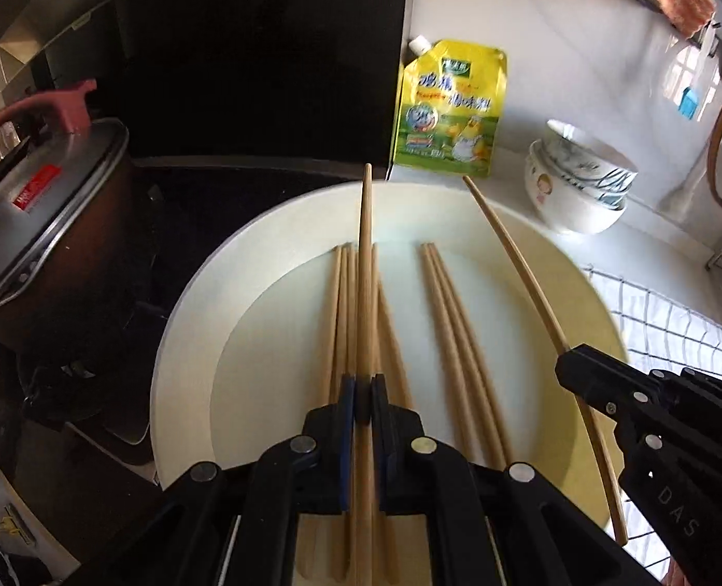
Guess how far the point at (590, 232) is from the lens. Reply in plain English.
The camera sees the point at (590, 232) at a depth of 29.4 cm.
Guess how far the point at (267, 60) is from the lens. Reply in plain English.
The camera sees the point at (267, 60) at a depth of 25.6 cm.
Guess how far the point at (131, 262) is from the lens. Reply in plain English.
The camera sees the point at (131, 262) at a depth of 17.0 cm.
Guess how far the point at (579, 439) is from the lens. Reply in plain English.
The camera sees the point at (579, 439) at a depth of 16.8 cm.
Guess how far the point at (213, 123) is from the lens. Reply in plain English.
The camera sees the point at (213, 123) at a depth of 32.9 cm.
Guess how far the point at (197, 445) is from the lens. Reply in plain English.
The camera sees the point at (197, 445) at a depth of 14.9 cm.
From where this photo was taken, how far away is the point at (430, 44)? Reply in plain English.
The range from the camera to the point at (430, 44) is 27.1 cm.
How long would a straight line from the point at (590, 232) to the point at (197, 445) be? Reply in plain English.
The 3D distance between the point at (590, 232) and the point at (197, 445) comes to 41.9 cm.
